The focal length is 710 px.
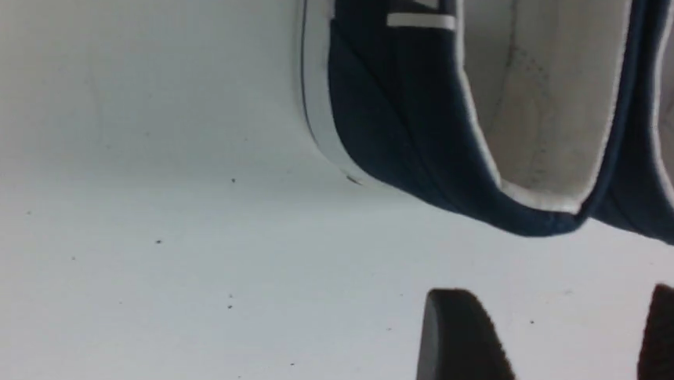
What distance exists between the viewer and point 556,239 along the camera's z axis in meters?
0.282

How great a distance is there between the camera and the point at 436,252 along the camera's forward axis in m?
0.256

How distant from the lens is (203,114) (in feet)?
0.659

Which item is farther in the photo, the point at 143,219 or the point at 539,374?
the point at 539,374

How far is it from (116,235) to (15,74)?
0.053 meters

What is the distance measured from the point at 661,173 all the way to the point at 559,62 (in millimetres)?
41

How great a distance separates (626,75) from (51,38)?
0.489ft

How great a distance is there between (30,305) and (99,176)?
4.1 centimetres

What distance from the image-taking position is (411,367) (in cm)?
26.6

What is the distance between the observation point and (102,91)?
0.610 feet

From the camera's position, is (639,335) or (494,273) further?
(639,335)

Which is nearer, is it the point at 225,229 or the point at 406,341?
the point at 225,229

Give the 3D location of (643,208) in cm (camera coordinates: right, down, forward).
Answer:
(8.2, 0.5, 19.6)

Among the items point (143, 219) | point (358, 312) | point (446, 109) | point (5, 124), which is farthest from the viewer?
point (358, 312)

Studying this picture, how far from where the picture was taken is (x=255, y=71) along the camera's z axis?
0.671ft

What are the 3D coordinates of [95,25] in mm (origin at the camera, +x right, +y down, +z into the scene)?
(-63, -43, 180)

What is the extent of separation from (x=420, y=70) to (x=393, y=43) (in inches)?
0.42

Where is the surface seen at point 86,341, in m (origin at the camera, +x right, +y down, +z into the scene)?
(-0.073, 0.044, 0.204)

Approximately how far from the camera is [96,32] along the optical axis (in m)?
0.181

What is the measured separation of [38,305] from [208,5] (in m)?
0.096

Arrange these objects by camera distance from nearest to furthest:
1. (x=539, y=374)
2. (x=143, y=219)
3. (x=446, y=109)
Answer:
(x=446, y=109) → (x=143, y=219) → (x=539, y=374)

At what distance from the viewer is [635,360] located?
12.84 inches

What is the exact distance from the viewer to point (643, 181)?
19.3 cm
